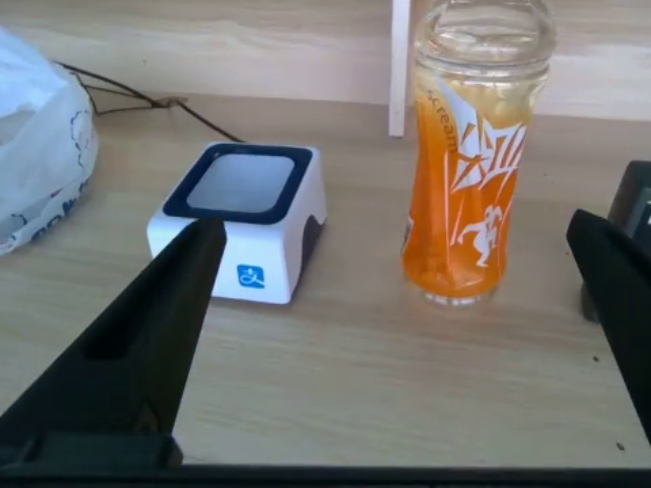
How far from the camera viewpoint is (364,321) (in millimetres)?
304

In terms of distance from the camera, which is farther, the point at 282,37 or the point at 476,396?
the point at 282,37

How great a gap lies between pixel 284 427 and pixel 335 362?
5.0 centimetres

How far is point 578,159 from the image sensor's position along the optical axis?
451mm

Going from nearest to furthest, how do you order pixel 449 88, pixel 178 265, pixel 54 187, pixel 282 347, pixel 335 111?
pixel 178 265, pixel 449 88, pixel 282 347, pixel 54 187, pixel 335 111

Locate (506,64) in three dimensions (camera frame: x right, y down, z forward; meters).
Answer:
(0.082, -0.081, 0.193)

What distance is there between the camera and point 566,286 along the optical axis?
310mm

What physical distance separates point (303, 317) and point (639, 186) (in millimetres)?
221

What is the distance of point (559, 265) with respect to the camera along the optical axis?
0.328 metres

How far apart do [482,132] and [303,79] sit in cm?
45.4

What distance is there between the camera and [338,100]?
2.007 ft

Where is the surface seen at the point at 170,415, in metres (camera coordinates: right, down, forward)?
(-0.030, 0.033, 0.088)

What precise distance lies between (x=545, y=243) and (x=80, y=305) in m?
0.360

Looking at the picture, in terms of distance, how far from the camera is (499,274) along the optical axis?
0.916ft

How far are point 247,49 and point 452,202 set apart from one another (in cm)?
48.0

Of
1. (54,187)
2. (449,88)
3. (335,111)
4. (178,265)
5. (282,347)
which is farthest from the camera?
(335,111)

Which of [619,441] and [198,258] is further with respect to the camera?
[619,441]

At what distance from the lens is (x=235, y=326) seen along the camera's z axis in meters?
0.312

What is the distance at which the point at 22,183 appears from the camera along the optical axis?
397 mm

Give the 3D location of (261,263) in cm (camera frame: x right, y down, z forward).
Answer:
(-4.2, 1.3, 30.1)

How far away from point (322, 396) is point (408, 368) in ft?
0.184

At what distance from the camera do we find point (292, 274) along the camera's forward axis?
0.312 metres

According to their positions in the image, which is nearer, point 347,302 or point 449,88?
point 449,88
